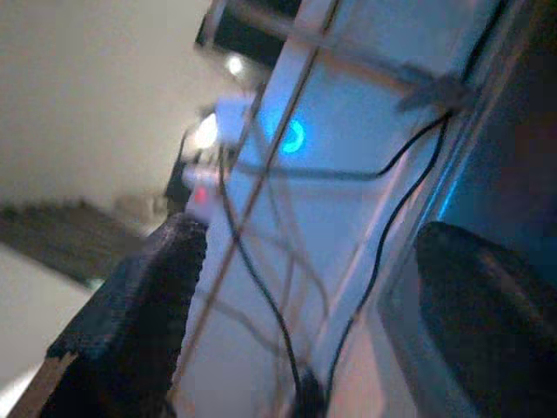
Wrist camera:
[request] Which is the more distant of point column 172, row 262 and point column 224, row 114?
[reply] point column 224, row 114
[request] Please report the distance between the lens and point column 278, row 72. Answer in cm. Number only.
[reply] 45.2
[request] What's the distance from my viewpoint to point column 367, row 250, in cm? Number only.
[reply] 47.2
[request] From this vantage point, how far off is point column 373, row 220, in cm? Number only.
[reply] 47.1
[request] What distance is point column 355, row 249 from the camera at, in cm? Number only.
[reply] 48.1
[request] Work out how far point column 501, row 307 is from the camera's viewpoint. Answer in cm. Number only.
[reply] 6.8
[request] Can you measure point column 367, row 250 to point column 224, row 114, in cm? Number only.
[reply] 25.9
